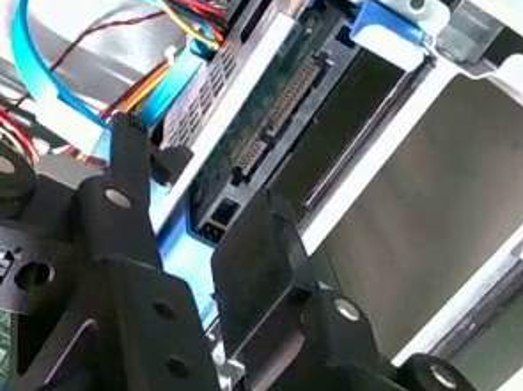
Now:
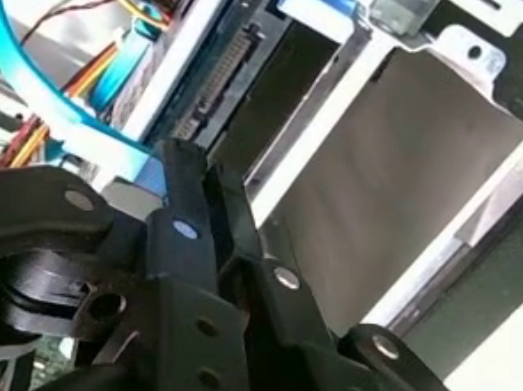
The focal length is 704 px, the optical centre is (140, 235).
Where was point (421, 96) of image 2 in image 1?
[460, 112]
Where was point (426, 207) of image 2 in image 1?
[471, 222]
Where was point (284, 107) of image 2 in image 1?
[348, 129]
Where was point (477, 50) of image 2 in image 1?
out of view
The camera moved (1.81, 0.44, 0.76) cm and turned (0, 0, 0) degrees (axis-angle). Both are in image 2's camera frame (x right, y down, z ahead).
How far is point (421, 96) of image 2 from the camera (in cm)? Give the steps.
In image 1: (460, 112)
Lens distortion: small
Corrected for the turn = (460, 112) rotated by (0, 0, 0) degrees = (460, 112)
Shift in x = 460 - 421 = 39 px
Pixels from centre = 460 - 140 = 320 px
Depth = (focal length × move right - pixels from centre × move ahead) / shift = (704 × 1.81 - 320 × 0.76) / 39 = (1274.24 - 243.2) / 39 = 1031.04 / 39 = 26.4 cm
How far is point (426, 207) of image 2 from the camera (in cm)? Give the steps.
In image 1: (471, 222)
Lens distortion: small
Corrected for the turn = (471, 222) rotated by (0, 0, 0) degrees = (471, 222)
Shift in x = 471 - 426 = 45 px
Pixels from centre = 471 - 140 = 331 px
Depth = (focal length × move right - pixels from centre × move ahead) / shift = (704 × 1.81 - 331 × 0.76) / 45 = (1274.24 - 251.56) / 45 = 1022.68 / 45 = 22.7 cm
